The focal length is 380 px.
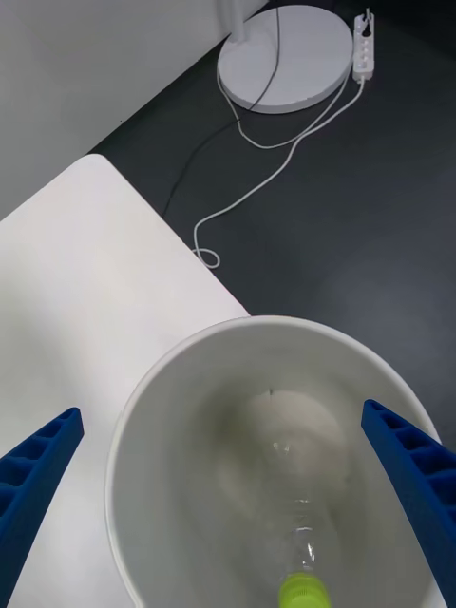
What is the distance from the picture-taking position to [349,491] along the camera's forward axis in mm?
389

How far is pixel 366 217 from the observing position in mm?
1320

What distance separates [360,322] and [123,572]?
1105 millimetres

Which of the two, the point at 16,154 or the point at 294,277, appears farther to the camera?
the point at 16,154

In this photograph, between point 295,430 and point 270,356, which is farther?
point 295,430

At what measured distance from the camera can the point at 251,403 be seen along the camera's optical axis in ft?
1.500

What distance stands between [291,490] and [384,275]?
99.1 centimetres

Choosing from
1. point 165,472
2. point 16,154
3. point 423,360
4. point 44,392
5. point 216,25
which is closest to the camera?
point 165,472

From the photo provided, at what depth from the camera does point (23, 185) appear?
1562 millimetres

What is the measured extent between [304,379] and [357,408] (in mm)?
73

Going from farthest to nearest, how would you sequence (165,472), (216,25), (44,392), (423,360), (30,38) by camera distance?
(216,25)
(30,38)
(423,360)
(44,392)
(165,472)

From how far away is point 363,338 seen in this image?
1.183 m

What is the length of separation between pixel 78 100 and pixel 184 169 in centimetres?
49.5

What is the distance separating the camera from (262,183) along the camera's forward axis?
4.766ft

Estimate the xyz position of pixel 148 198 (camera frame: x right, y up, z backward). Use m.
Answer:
(-0.310, 0.450, -1.538)

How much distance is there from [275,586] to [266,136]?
1.546m

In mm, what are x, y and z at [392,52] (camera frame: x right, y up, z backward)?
(711, 1073, -1553)

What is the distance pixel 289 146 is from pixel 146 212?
109.3 cm

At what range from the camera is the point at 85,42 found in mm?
1331

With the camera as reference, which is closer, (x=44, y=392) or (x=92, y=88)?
(x=44, y=392)

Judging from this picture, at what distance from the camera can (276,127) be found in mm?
1532

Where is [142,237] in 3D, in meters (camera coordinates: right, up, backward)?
(-0.125, 0.108, -0.578)

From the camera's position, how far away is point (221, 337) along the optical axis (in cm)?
26.9
